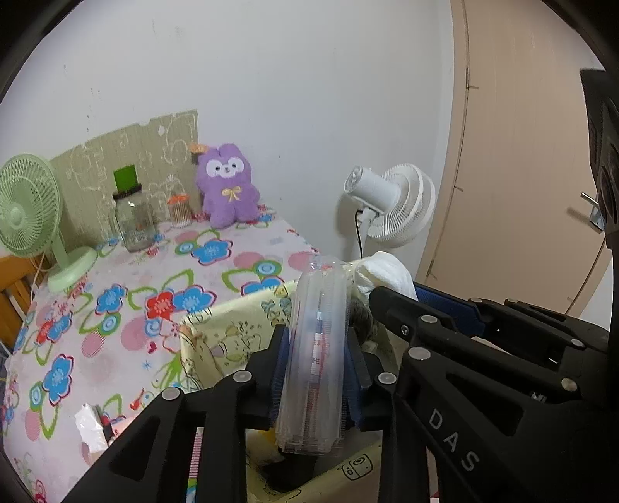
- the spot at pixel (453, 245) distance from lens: 41.5 in
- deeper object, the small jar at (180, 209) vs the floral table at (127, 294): the small jar
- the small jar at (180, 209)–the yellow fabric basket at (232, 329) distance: 17.4 in
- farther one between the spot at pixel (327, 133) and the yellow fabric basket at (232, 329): the spot at pixel (327, 133)
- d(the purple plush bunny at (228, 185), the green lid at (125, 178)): 9.5 in
